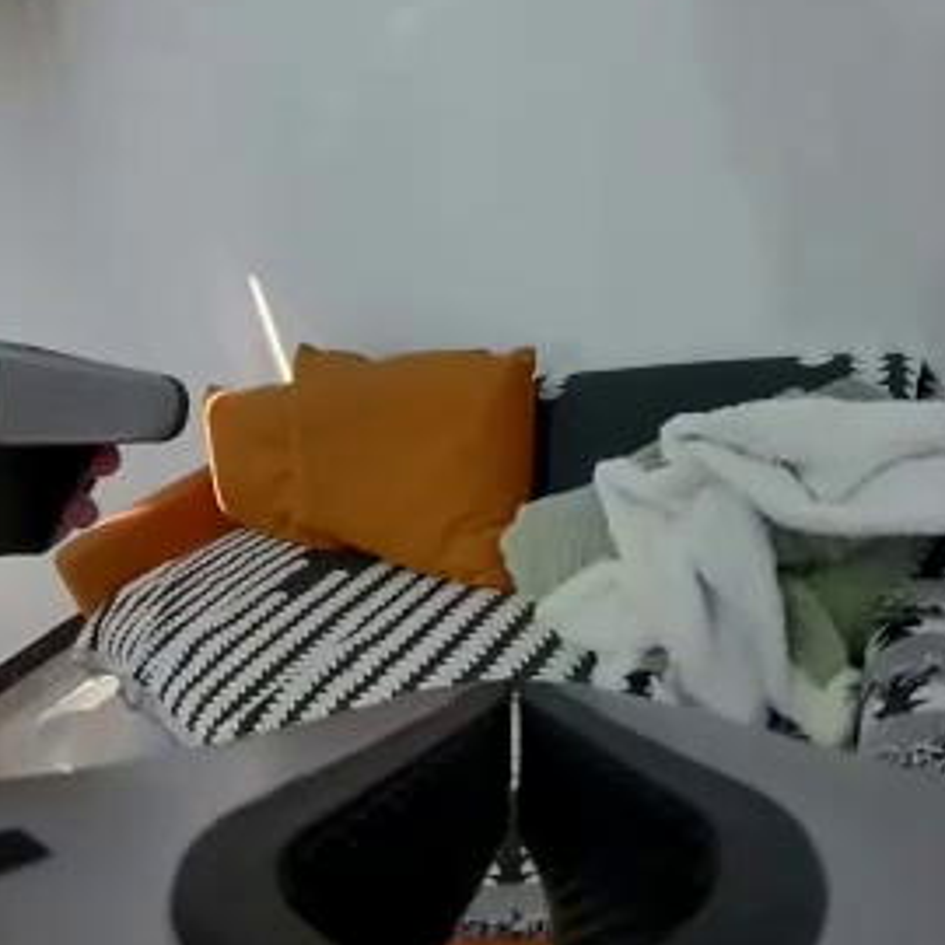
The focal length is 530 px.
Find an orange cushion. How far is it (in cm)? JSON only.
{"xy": [411, 446], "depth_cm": 81.7}
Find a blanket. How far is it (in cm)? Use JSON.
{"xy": [691, 512], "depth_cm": 48.2}
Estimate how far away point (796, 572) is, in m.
0.43
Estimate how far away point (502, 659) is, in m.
0.64
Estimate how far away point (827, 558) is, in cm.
40.4
